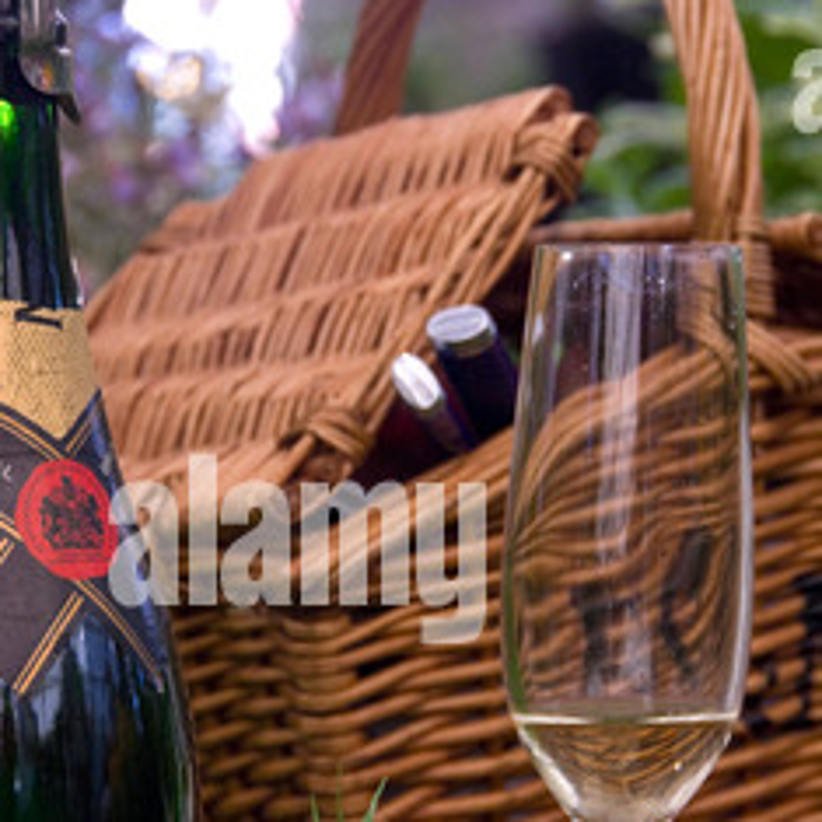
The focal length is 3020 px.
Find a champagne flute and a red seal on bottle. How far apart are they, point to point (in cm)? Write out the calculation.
Champagne flute: pixel (631, 547), depth ≈ 65.0 cm
Red seal on bottle: pixel (68, 519), depth ≈ 70.1 cm
Difference across the image ≈ 12.5 cm
Depth difference = 70.1 - 65.0 = 5.1 cm
Total distance = sqrt(difference across the image^2 + depth difference^2) = sqrt(12.5^2 + 5.1^2) = 13.5 cm
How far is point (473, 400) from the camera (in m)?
0.804
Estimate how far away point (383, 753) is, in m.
0.786
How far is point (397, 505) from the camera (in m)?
0.782
